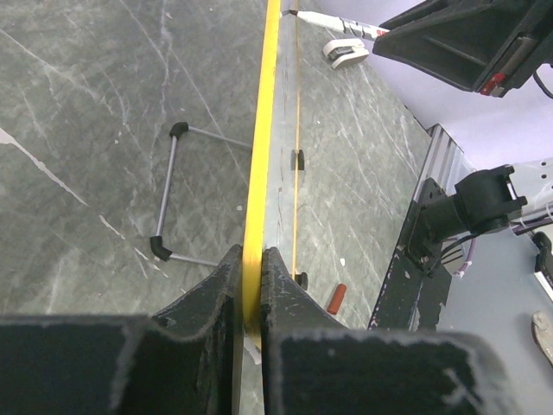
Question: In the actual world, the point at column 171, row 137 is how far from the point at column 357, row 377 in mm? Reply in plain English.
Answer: The segment joining the point at column 171, row 137 and the point at column 357, row 377 has a length of 399 mm.

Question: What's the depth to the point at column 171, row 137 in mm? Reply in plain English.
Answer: The depth at the point at column 171, row 137 is 401 mm.

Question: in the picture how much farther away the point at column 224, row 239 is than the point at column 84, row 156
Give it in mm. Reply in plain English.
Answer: The point at column 224, row 239 is farther from the camera than the point at column 84, row 156 by 55 mm.

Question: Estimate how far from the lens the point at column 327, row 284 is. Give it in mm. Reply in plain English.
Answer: The point at column 327, row 284 sits 459 mm from the camera.

